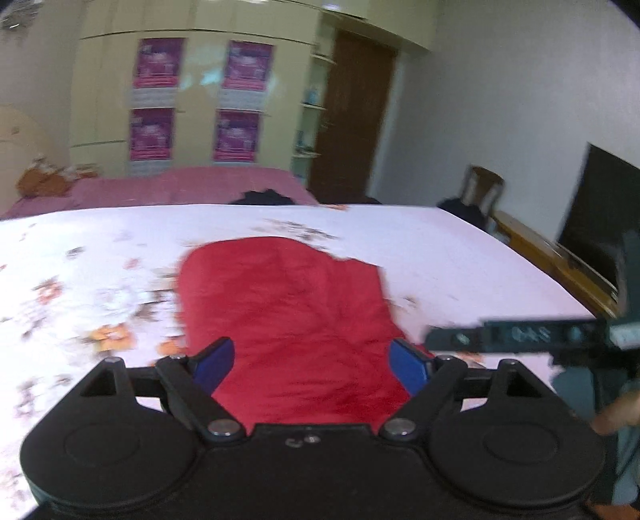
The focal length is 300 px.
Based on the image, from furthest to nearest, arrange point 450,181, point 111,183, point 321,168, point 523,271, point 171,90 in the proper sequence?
point 321,168 > point 450,181 > point 171,90 > point 111,183 > point 523,271

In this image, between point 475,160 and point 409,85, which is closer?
point 475,160

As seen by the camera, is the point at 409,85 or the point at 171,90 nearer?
the point at 171,90

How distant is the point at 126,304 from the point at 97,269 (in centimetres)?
12.2

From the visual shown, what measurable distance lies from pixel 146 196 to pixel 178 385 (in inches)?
66.08

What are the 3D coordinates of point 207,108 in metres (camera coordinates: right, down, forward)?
(-0.893, -1.366, 2.131)

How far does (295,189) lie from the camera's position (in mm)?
1826

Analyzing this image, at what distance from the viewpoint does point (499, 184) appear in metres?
2.064

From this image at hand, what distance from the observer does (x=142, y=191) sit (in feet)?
4.913

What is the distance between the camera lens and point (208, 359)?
0.379 feet

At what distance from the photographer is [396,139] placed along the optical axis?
3252 millimetres

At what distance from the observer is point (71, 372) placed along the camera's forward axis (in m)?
0.250

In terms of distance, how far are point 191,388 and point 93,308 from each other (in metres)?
0.390

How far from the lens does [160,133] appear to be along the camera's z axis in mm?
2091

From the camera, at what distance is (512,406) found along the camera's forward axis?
0.194 ft

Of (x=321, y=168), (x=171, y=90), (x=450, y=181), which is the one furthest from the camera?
(x=321, y=168)

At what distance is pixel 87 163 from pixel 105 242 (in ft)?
7.532

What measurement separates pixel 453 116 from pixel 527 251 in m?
1.692

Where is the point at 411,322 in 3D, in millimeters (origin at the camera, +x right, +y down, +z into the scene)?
(157, 83, 462)

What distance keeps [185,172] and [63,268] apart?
65.01 inches

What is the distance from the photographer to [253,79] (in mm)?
2120

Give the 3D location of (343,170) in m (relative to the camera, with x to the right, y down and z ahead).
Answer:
(0.346, -1.186, 3.396)

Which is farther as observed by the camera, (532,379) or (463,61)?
(463,61)
